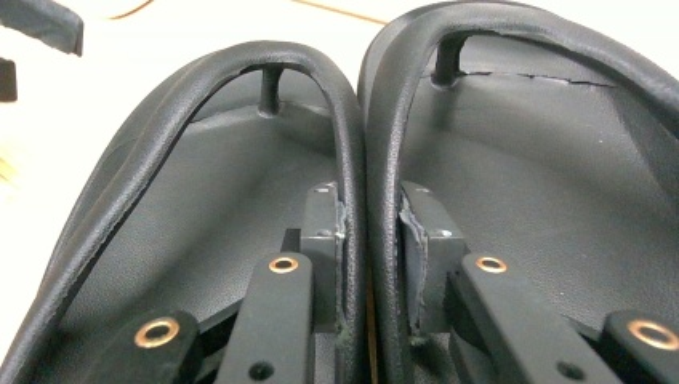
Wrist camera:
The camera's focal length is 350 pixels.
The spot at (x=468, y=224) from the spot at (x=394, y=271), distance? In inches, please. No need to be exact. Use a full sentence.
The estimated distance from the spot at (x=394, y=271) to the spot at (x=468, y=224) is 3 in.
Give an estimate of the distance between the spot at (x=228, y=98) and the spot at (x=180, y=253). In inches, please. No need to be exact. Use a full sentence.
The vector from the spot at (x=228, y=98) to the spot at (x=180, y=253) has a length of 4 in.
How much further from the lens than the spot at (x=180, y=253) is the spot at (x=594, y=116)? In inches, please. No need to be exact. Use a full sentence.
Measured from the camera, the spot at (x=594, y=116) sits behind the spot at (x=180, y=253) by 1 in.
Let me know the depth of the spot at (x=607, y=221). In inches, please. No need to be exact. Use a full sentence.
The spot at (x=607, y=221) is at a depth of 6 in.
I'm wondering how far the spot at (x=594, y=116) is from the spot at (x=607, y=221). In inches, please. No need to be exact. Use a full sentence.
In the real scene, the spot at (x=607, y=221) and the spot at (x=594, y=116) are separated by 3 in, point to point.
Distance of the spot at (x=468, y=224) from the lens? In inches, please. No need to be exact. Use a full sentence.
The estimated depth of the spot at (x=468, y=224) from the camera is 6 in.
Say the depth of the spot at (x=394, y=271). In inches, please. No need to be exact. Use a full sentence.
From the viewpoint of this photo, the spot at (x=394, y=271) is 3 in away.
nearer the camera? the spot at (x=228, y=98) or the spot at (x=623, y=295)
Use a full sentence.
Of the spot at (x=228, y=98) and the spot at (x=623, y=295), the lower depth value goes to the spot at (x=623, y=295).
